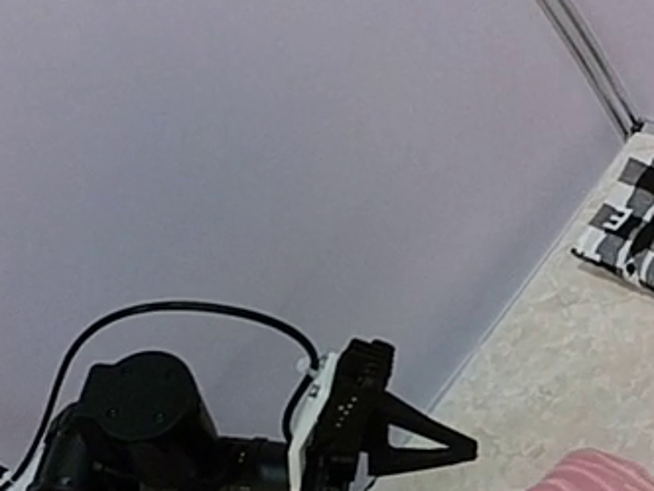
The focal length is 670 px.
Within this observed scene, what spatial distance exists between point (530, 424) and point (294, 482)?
445 millimetres

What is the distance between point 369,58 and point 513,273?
14.00 inches

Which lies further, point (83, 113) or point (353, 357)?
point (83, 113)

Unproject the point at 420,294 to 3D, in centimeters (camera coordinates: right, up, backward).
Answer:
(11.8, -6.2, -84.4)

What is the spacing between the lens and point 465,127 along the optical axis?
82.7cm

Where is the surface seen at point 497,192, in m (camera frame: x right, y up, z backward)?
(0.224, 0.072, -0.867)

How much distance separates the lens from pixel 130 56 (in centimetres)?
63.2

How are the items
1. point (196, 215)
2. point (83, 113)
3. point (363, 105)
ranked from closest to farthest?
point (83, 113) → point (196, 215) → point (363, 105)

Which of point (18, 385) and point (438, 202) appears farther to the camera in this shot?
point (438, 202)

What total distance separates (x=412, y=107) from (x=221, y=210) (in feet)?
0.85

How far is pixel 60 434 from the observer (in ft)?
1.34

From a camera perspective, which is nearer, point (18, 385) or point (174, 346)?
point (18, 385)

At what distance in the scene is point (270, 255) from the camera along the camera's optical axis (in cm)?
74.3

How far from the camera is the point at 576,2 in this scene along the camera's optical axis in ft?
2.68

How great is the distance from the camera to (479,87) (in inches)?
32.41

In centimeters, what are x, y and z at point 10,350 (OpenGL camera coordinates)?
(-32.4, -10.1, -63.1)

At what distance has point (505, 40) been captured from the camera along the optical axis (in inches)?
32.59

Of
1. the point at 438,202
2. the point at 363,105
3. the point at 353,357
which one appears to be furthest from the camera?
the point at 438,202

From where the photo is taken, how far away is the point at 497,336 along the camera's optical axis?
2.777 ft

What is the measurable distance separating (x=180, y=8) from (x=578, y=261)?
1.864ft

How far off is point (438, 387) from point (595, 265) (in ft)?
0.87

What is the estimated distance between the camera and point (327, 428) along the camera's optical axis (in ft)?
1.11

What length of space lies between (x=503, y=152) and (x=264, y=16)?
1.193ft
